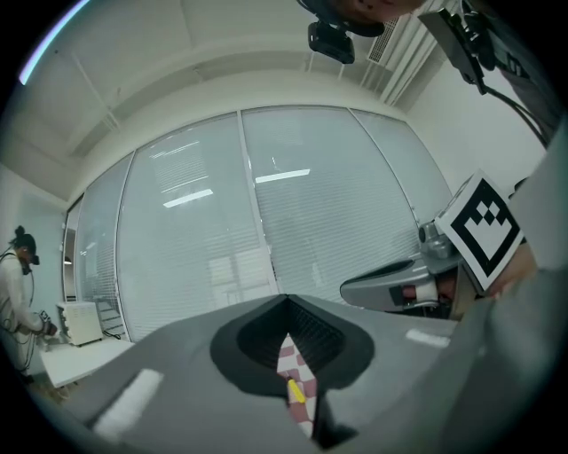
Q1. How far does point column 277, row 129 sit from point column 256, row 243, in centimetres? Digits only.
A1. 83.9

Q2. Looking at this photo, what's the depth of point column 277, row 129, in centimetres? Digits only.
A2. 85.4

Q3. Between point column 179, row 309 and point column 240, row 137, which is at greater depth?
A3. point column 240, row 137

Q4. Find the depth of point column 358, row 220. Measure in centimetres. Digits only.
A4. 71.5

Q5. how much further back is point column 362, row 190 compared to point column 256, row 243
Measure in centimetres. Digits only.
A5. 13.9

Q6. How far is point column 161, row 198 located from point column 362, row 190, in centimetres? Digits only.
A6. 126.2

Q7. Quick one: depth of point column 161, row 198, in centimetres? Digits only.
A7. 64.0

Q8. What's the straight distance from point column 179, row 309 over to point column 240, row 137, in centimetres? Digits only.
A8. 109.9

